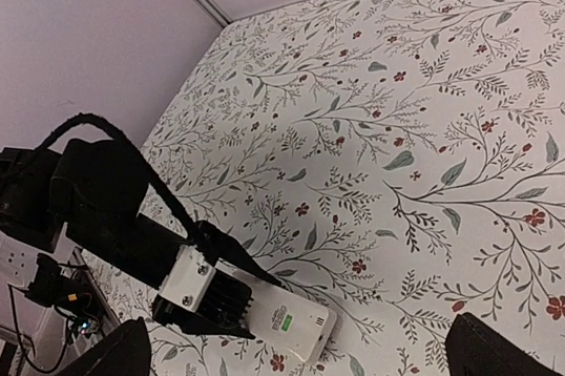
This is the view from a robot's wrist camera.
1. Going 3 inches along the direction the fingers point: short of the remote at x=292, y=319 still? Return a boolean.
True
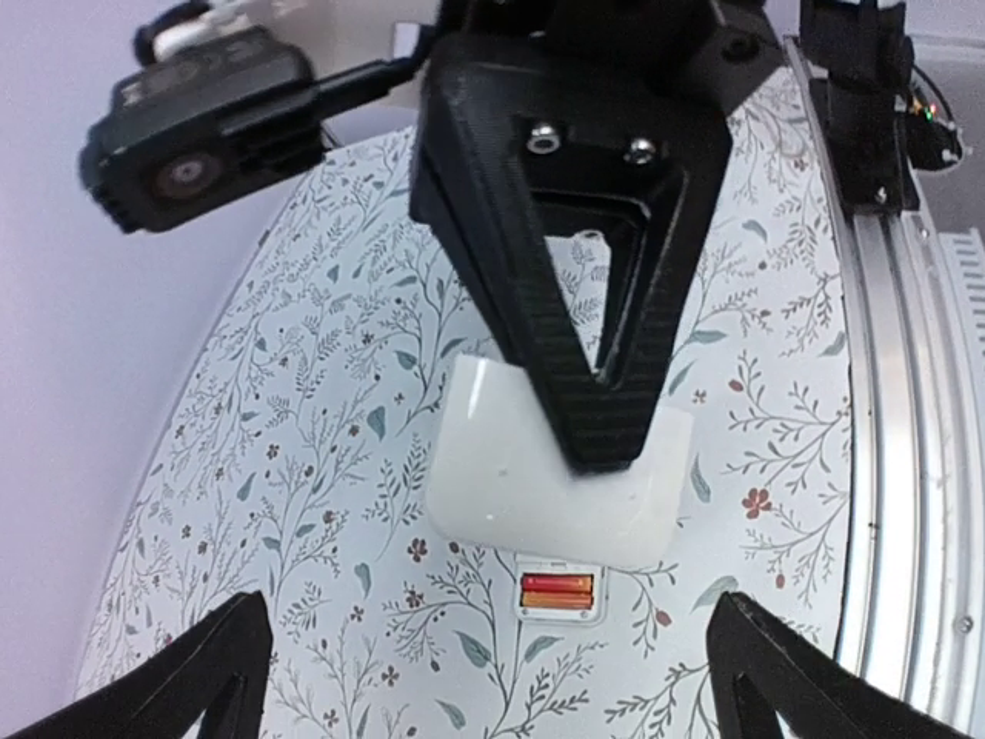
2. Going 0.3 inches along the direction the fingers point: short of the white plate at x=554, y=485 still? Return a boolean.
True
